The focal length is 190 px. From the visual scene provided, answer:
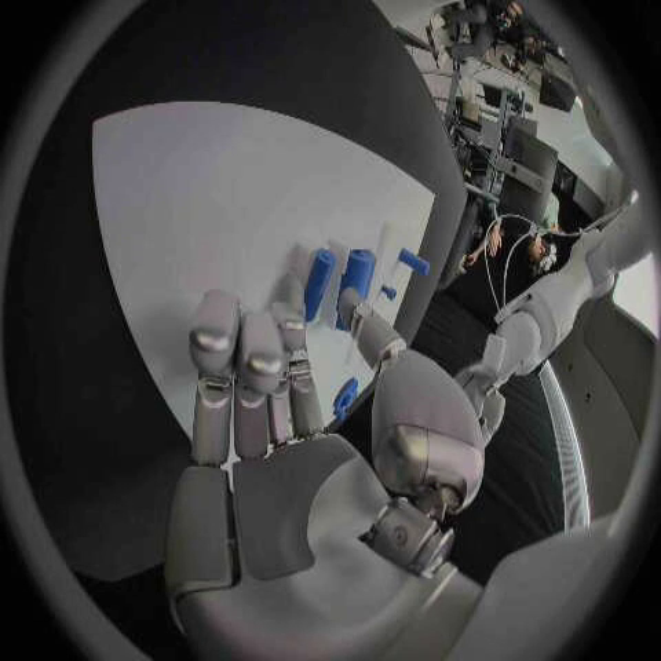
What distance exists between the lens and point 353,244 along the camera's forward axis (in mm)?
163

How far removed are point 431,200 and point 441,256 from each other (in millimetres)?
304

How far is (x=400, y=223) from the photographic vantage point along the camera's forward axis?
0.204 meters

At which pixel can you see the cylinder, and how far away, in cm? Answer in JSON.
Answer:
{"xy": [358, 276], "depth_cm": 14.2}

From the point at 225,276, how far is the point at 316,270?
0.208 feet

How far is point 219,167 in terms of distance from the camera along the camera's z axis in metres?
0.068

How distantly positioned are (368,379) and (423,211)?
323mm

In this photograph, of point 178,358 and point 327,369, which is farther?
point 327,369

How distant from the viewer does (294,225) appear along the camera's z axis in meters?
0.113

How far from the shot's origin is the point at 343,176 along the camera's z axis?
4.73 inches

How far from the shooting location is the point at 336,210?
0.430 ft

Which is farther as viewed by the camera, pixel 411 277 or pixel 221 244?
pixel 411 277

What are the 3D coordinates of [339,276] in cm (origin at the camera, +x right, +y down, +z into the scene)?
(1.3, -4.0, 17.0)

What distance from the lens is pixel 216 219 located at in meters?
0.079

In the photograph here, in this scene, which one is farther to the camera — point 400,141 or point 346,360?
point 346,360

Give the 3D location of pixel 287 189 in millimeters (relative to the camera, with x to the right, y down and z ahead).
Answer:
(-23, -67, 98)

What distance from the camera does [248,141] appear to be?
70mm

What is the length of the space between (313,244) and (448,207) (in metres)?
0.413
